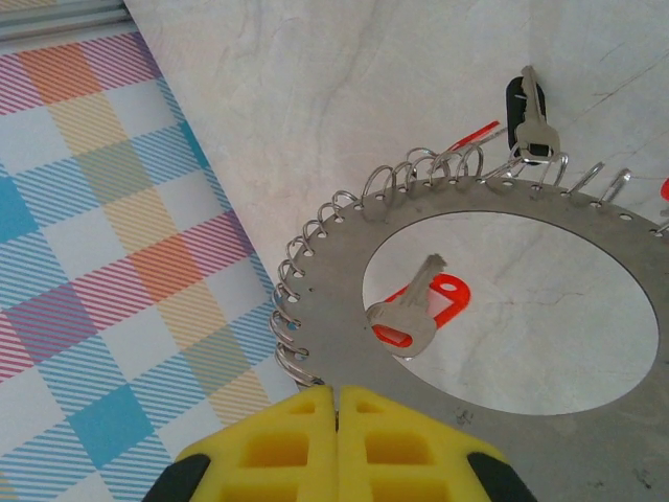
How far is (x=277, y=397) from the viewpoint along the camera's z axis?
72.0 cm

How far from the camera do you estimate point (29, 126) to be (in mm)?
614

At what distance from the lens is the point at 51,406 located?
1.876 feet

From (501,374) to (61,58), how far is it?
0.768m

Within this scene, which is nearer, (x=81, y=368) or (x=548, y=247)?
(x=548, y=247)

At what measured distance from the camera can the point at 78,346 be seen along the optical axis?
59.8 centimetres

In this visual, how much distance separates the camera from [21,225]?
58.9cm

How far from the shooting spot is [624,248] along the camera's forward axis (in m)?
0.155

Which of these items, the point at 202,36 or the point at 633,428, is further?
the point at 202,36

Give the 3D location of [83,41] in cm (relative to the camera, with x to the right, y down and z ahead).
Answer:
(-40.4, -34.6, 66.7)

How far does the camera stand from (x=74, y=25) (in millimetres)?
652

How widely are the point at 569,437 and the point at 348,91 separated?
0.926 ft

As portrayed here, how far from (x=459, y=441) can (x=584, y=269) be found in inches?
8.29

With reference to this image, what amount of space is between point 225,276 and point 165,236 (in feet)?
0.387

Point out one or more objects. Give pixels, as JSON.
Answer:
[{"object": "keyring", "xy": [345, 282]}]

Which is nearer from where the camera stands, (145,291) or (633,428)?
(633,428)

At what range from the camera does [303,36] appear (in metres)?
0.333

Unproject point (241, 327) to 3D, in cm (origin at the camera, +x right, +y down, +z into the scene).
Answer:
(-15.2, 13.0, 71.1)
